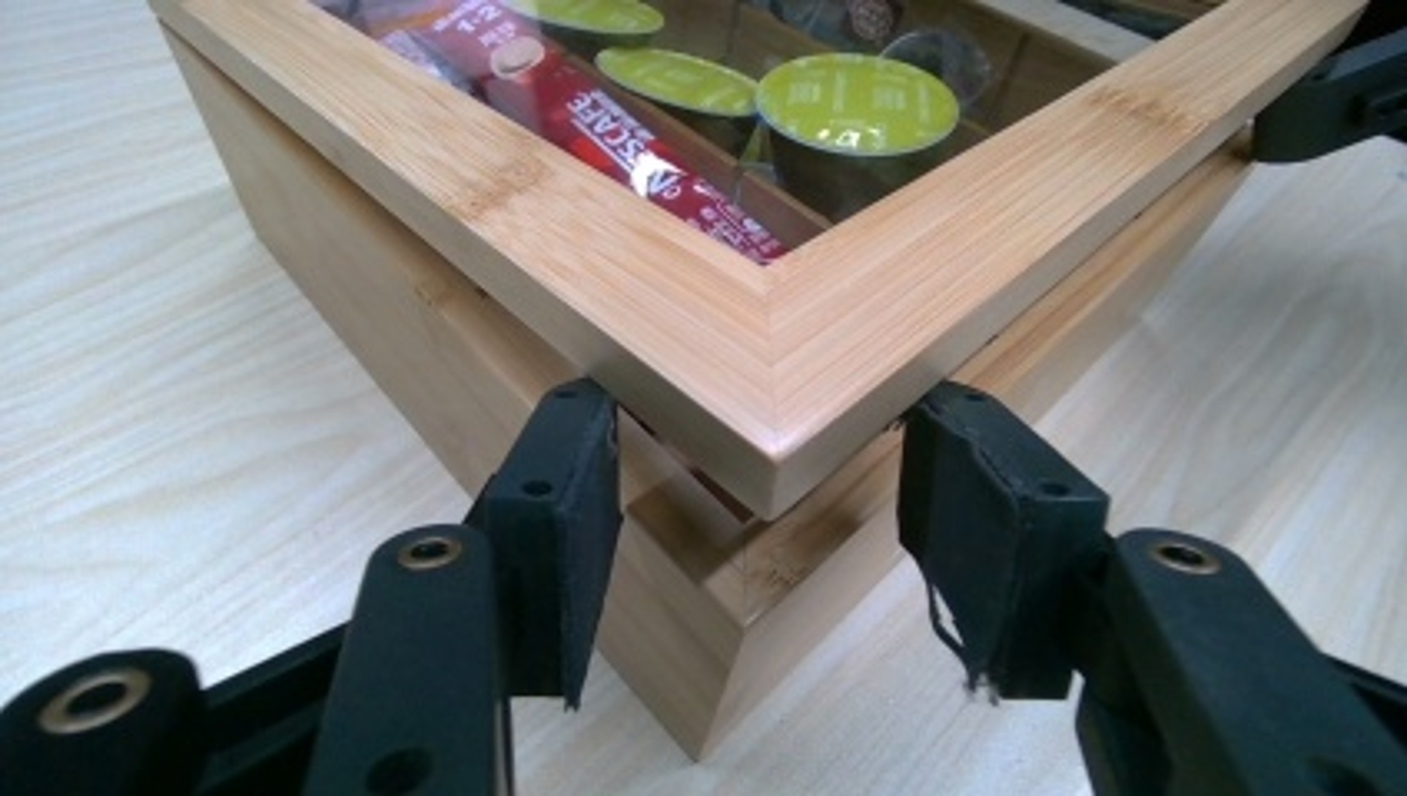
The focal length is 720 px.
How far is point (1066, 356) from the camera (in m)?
0.172
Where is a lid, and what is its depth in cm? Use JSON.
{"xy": [847, 104], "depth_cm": 18.4}
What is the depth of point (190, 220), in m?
0.255
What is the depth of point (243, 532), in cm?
18.0
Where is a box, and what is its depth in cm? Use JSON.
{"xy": [496, 273], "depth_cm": 10.0}
